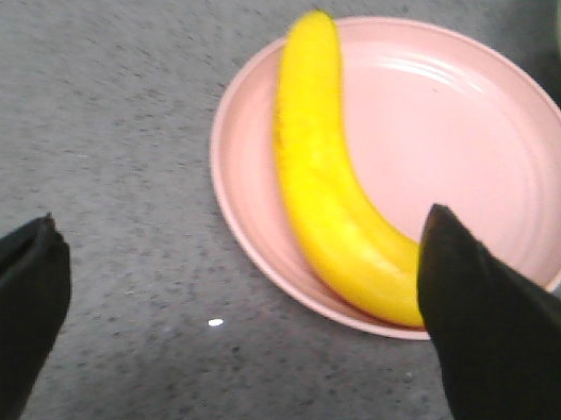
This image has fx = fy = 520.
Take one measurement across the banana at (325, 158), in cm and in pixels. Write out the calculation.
Physical span ≈ 15.1 cm
Edge pixels: (284, 47), (386, 320)
Span in pixels = √((386 - 284)² + (320 - 47)²) = 291 px
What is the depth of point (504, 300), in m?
0.08
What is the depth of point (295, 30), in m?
0.30
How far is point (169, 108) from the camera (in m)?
0.32
